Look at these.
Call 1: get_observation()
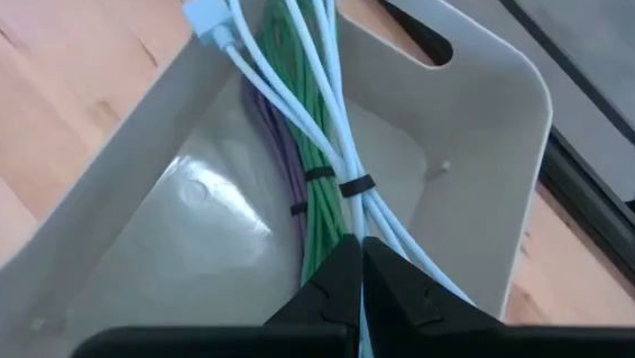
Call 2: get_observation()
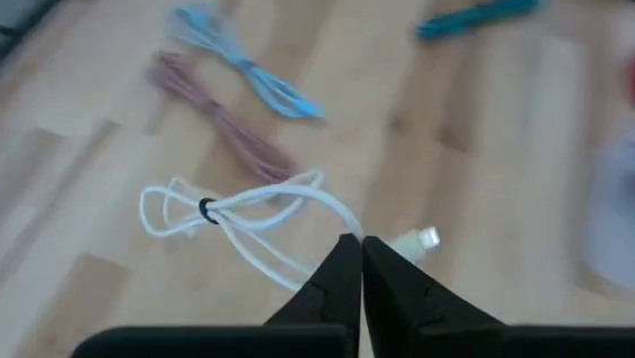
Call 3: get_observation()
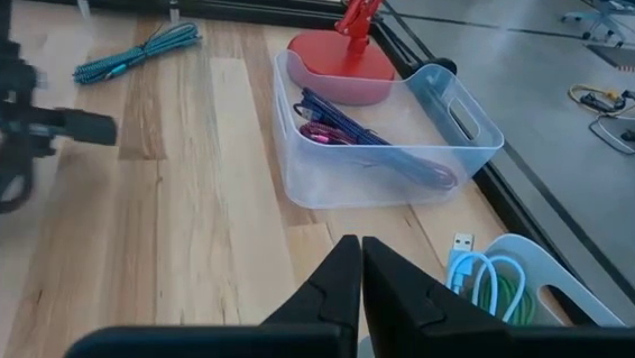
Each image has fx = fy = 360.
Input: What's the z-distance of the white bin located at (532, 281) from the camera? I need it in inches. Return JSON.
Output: {"result_in": 9.3}
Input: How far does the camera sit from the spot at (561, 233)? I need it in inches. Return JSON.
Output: {"result_in": 66.6}
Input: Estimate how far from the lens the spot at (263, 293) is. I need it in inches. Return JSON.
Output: {"result_in": 10.1}
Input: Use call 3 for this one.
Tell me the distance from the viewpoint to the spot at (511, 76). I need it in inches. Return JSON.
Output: {"result_in": 110.2}
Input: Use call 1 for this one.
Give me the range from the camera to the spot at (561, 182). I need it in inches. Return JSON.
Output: {"result_in": 8.4}
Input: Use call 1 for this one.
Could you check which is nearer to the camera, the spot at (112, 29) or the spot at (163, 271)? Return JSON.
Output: {"result": "spot at (163, 271)"}
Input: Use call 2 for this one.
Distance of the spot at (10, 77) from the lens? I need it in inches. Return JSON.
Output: {"result_in": 12.1}
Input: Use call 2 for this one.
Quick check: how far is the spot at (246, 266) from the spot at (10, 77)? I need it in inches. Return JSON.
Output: {"result_in": 10.0}
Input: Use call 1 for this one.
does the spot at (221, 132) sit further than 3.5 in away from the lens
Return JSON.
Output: {"result": true}
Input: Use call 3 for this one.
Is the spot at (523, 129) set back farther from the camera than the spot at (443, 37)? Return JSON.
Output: {"result": false}
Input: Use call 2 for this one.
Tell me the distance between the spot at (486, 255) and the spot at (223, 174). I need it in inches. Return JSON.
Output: {"result_in": 8.6}
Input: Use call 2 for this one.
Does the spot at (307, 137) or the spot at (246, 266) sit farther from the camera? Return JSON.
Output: {"result": "spot at (307, 137)"}
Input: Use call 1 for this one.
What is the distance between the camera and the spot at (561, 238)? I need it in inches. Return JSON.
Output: {"result_in": 8.5}
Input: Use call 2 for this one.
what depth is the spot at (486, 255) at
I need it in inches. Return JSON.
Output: {"result_in": 11.1}
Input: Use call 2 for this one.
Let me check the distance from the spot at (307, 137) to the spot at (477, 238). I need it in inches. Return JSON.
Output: {"result_in": 6.4}
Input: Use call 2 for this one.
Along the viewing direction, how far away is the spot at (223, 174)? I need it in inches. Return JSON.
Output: {"result_in": 11.4}
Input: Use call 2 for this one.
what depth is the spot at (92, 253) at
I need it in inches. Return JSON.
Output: {"result_in": 10.1}
